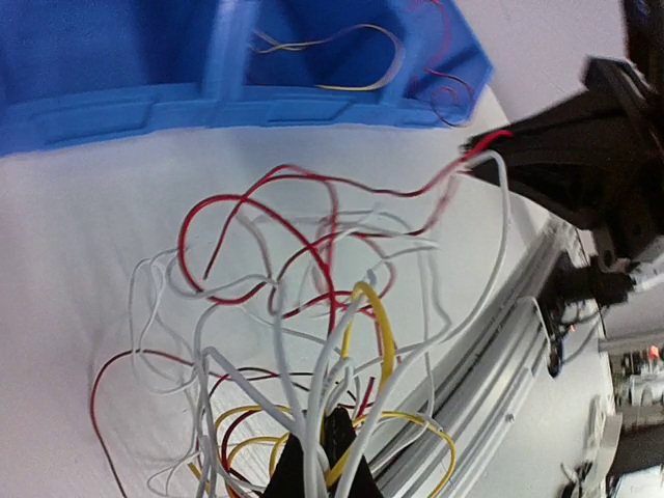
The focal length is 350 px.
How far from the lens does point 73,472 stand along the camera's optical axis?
0.469 feet

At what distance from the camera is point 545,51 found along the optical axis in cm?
51.7

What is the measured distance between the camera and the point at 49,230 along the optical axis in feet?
0.57

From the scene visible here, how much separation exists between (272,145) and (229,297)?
12.9 centimetres

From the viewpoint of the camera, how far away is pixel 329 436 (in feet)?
0.27

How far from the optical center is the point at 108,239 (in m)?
0.20

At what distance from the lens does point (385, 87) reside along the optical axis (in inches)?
10.63

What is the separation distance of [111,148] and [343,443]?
0.23 metres

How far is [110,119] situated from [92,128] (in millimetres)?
13

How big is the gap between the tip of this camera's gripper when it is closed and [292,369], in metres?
0.15

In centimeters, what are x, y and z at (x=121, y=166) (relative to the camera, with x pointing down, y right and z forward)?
(-5.2, -13.5, 20.9)

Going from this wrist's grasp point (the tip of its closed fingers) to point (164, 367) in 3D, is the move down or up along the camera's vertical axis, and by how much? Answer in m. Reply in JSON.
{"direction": "down", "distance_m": 0.024}

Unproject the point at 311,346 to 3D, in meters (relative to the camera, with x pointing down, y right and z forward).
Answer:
(0.076, -0.007, 0.255)

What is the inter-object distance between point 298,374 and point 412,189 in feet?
0.74

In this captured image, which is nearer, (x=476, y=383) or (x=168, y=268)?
(x=168, y=268)

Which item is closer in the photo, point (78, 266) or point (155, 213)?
point (78, 266)

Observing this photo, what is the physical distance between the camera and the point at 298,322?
255 millimetres

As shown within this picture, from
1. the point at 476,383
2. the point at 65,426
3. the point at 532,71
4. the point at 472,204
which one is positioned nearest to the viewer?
the point at 65,426

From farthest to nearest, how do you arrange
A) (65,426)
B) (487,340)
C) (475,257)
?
(475,257) → (487,340) → (65,426)

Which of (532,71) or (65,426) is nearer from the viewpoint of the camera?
(65,426)

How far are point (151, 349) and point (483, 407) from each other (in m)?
0.34

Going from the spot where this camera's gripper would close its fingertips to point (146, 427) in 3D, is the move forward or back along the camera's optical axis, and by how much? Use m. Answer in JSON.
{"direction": "forward", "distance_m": 0.085}

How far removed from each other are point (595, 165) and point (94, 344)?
277 mm

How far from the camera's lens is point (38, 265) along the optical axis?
166mm

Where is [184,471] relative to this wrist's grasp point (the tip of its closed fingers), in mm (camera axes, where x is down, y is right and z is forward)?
(93, -87, 88)

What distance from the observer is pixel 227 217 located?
0.24 m

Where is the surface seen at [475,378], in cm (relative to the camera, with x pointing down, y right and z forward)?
(14.7, 16.8, 34.2)
